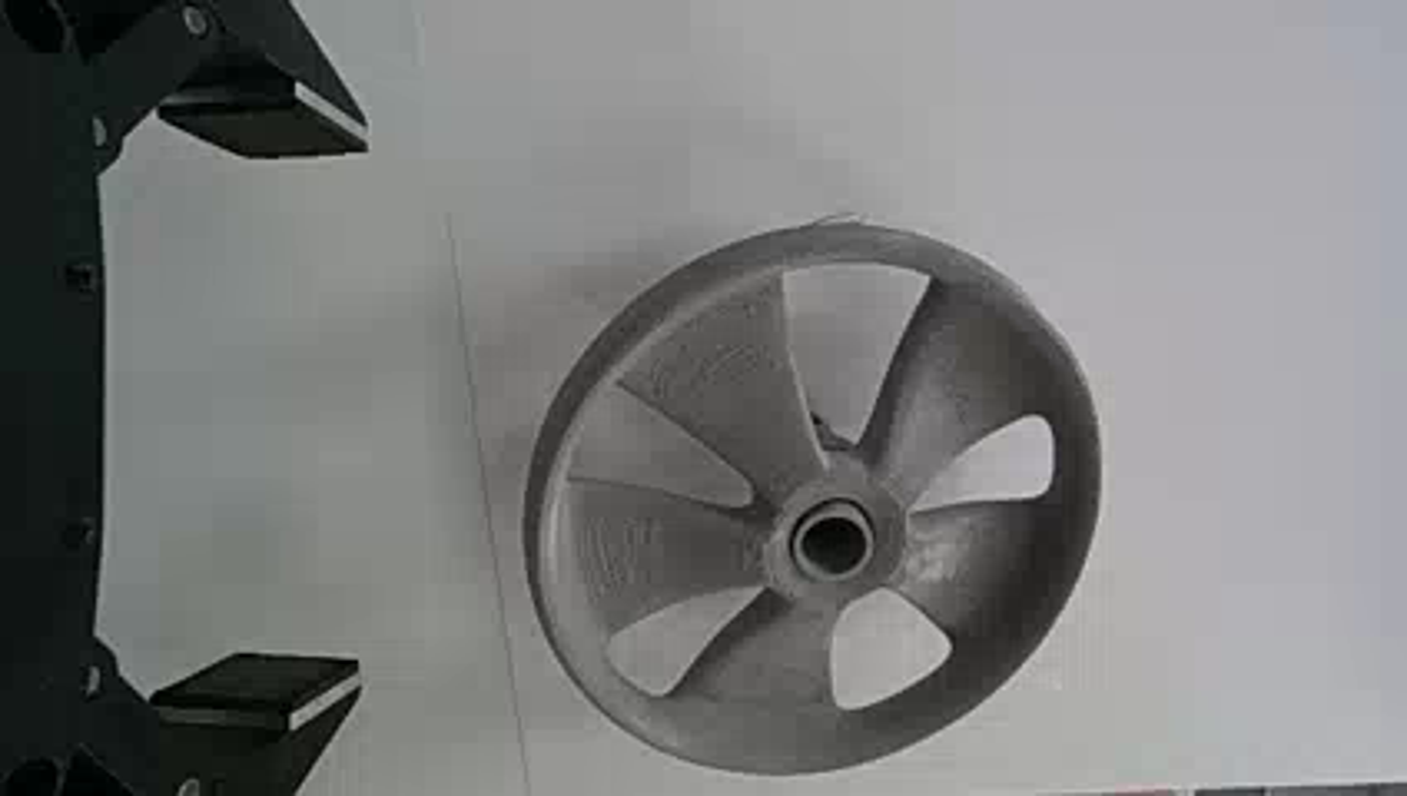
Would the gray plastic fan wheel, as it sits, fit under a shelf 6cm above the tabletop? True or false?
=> False
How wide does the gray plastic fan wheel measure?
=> 27cm
